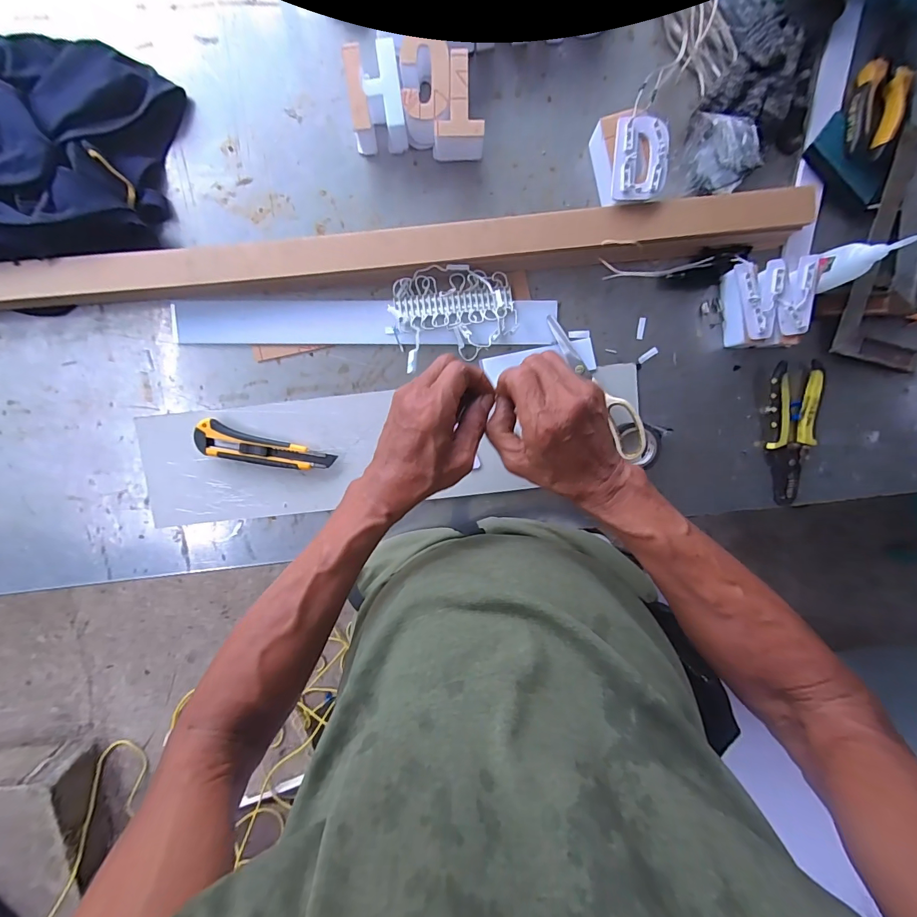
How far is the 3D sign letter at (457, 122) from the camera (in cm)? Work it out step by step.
Edges: (462, 49), (458, 161)
True span across the view ≈ 12.2 cm
Apparent span = √((462 - 458)² + (161 - 49)²) = 112 px
Focal length ≈ 410 px
Distance = focal length × true span / apparent span = 410 × 12.2 / 112 = 44.7 cm
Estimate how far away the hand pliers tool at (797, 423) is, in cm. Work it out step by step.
Edges: (811, 361), (790, 505)
True span across the view ≈ 17.7 cm
Apparent span = √((811 - 790)² + (505 - 361)²) = 146 px
Distance = focal length × true span / apparent span = 410 × 17.7 / 146 = 49.7 cm
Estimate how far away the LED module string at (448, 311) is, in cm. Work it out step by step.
Edges: (393, 330), (514, 301)
True span across the view ≈ 14.6 cm
Apparent span = √((514 - 393)² + (330 - 301)²) = 124 px
Distance = focal length × true span / apparent span = 410 × 14.6 / 124 = 48.3 cm
